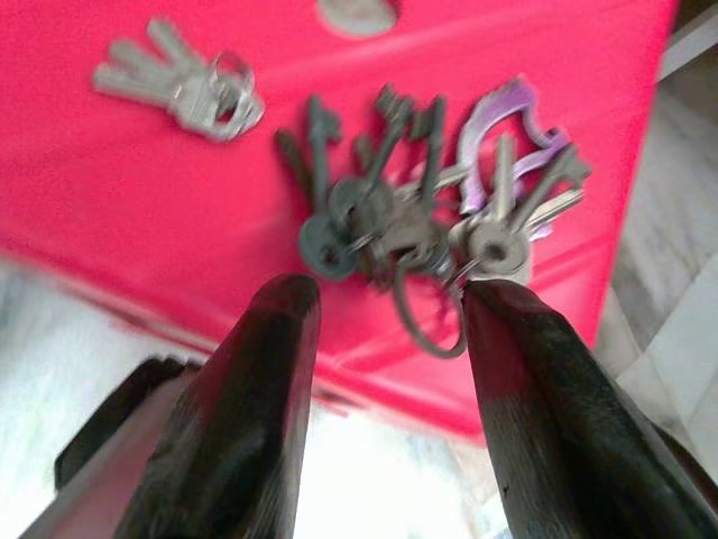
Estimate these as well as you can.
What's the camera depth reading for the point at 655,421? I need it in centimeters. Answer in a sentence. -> The point at 655,421 sits about 68cm away.
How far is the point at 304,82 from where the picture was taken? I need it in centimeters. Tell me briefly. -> Estimated at 15cm.
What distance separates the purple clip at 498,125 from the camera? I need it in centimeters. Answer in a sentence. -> It's roughly 17cm from the lens.
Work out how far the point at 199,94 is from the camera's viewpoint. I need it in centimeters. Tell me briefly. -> Around 14cm.
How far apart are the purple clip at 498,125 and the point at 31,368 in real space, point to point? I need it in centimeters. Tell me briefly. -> Around 55cm.
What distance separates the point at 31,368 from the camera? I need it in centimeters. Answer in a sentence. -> I'd estimate 50cm.
